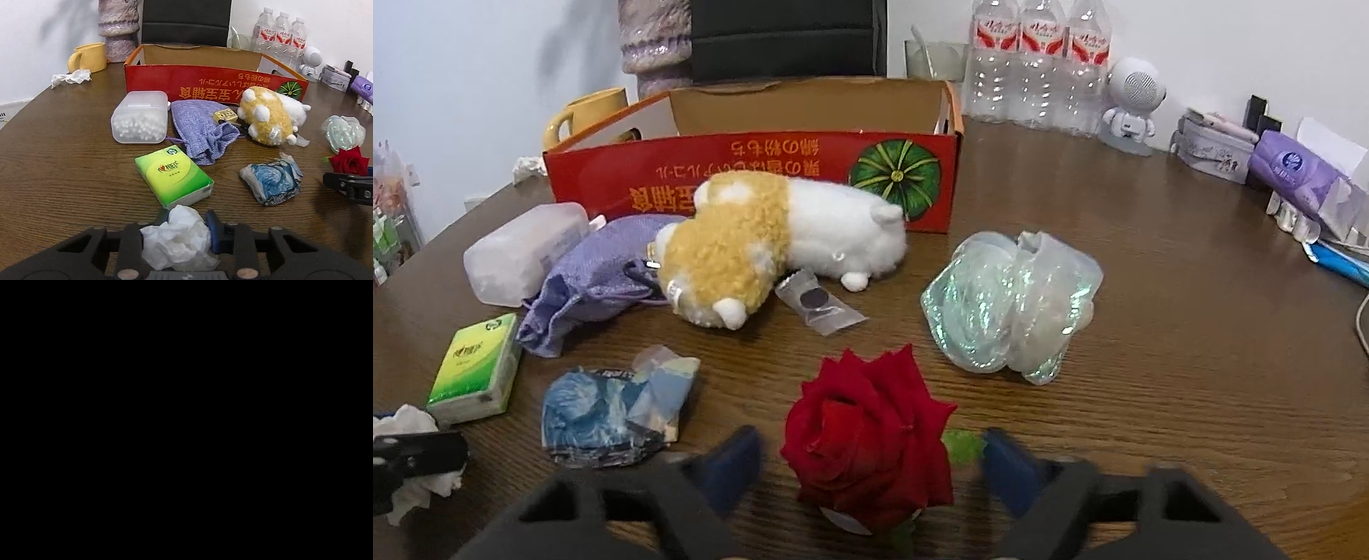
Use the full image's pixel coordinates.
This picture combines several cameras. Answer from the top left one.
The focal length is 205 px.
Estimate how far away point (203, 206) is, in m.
0.185
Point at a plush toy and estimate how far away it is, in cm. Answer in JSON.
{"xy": [268, 118], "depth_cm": 22.9}
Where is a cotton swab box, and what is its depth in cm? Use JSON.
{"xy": [140, 121], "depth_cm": 22.3}
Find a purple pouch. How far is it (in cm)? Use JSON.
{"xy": [203, 128], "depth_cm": 23.0}
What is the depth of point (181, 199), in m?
0.168
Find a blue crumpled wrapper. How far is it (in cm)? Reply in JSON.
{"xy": [274, 180], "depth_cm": 18.8}
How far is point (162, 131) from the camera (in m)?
0.231
